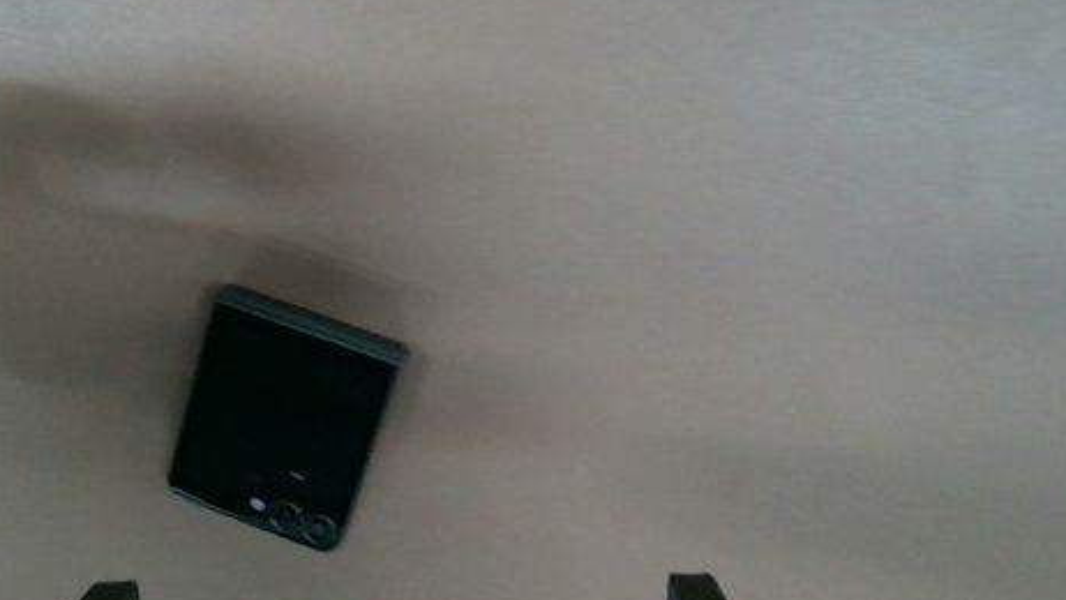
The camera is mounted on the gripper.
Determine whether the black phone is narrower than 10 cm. yes
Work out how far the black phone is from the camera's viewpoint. 31.8 cm
